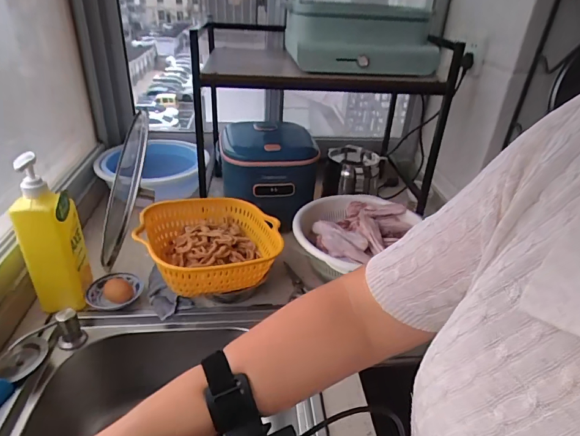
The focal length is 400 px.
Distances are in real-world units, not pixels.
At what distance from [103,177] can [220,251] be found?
43.4cm

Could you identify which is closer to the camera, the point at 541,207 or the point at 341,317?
the point at 541,207

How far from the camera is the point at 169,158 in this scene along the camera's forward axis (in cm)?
118.0

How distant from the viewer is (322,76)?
0.81 metres

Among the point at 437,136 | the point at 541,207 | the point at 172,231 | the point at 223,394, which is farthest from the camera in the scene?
the point at 437,136

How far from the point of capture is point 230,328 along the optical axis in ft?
2.35

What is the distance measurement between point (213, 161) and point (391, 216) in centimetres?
53.2

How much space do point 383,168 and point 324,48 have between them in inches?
20.08

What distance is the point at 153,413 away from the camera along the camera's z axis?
11.79 inches

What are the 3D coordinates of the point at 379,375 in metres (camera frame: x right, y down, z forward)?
(0.083, 0.147, 0.368)

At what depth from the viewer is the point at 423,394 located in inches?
9.90

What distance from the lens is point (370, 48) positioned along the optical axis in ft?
2.59

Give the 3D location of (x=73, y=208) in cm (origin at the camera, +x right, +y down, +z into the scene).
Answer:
(-36.0, -1.6, 65.7)

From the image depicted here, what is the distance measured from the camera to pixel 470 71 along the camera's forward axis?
3.111 feet

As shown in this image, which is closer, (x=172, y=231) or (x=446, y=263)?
(x=446, y=263)

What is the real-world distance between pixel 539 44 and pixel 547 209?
736mm

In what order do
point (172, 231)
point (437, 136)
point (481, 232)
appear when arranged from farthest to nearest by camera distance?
point (437, 136), point (172, 231), point (481, 232)

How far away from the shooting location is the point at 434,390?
240mm

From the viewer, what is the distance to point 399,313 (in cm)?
31.6

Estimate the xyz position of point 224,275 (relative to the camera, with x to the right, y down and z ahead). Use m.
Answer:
(-0.105, 0.092, 0.630)

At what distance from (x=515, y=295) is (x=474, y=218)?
65mm

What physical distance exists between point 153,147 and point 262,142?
0.36 m

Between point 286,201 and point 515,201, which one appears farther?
point 286,201
